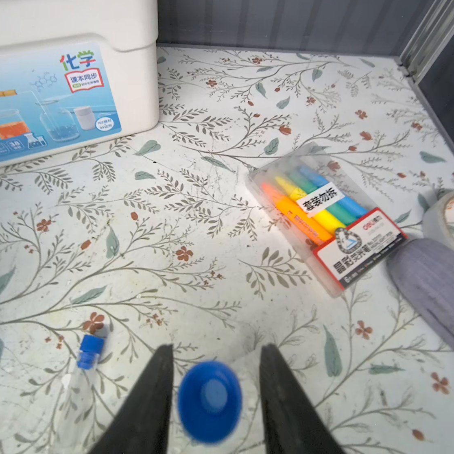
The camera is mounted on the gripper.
in this photo, which way does the white storage box at (11, 29) have to slide to end up at the blue cap at (209, 401): right or left?
right
Direction in the image for moving the blue cap at (209, 401) to the white storage box at (11, 29)? Answer up or down.
up
When the white storage box at (11, 29) is the comparison point, does the blue cap at (209, 401) sit farther from the camera or closer to it?
closer
